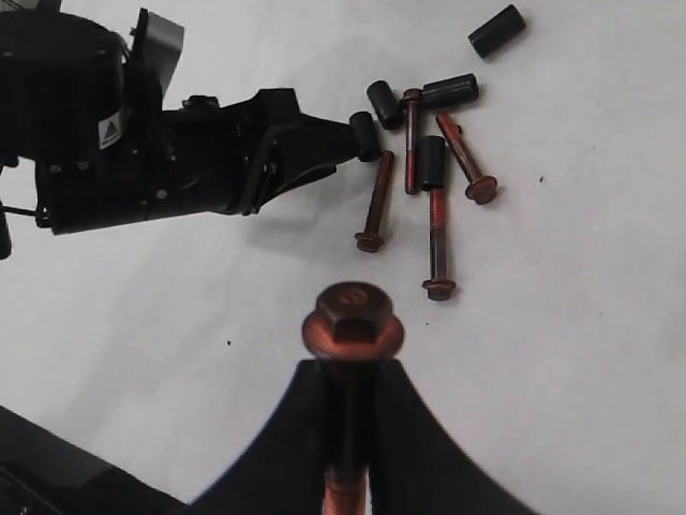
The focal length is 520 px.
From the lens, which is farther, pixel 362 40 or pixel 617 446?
pixel 362 40

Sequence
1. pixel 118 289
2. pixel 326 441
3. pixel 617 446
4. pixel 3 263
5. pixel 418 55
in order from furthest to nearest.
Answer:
pixel 3 263 > pixel 118 289 > pixel 418 55 > pixel 617 446 > pixel 326 441

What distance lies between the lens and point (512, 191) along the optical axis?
0.33 m

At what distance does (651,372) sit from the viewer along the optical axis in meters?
0.27

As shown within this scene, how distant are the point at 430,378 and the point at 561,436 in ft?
0.25

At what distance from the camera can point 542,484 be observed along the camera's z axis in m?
0.28

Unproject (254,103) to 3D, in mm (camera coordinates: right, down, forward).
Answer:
(-52, -72, 289)

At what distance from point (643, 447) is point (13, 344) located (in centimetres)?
57.4

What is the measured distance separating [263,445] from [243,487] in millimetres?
11

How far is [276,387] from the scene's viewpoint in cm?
37.5

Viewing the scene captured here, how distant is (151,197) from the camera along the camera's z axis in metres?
0.29

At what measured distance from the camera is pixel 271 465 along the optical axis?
7.7cm

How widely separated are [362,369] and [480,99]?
0.29 metres

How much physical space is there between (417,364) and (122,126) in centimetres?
21.5

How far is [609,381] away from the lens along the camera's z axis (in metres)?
0.27

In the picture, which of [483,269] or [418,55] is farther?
[418,55]

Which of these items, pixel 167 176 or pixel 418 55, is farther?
pixel 418 55

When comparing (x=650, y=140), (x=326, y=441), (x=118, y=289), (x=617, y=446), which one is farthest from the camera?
(x=118, y=289)

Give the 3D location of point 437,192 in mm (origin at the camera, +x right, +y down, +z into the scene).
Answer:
(58, -28, 344)

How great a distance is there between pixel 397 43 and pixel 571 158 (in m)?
0.17

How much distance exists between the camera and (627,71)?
1.017 ft

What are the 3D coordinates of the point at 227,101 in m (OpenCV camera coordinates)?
(-0.112, -0.123, 0.485)

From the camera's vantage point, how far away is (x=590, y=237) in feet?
0.97
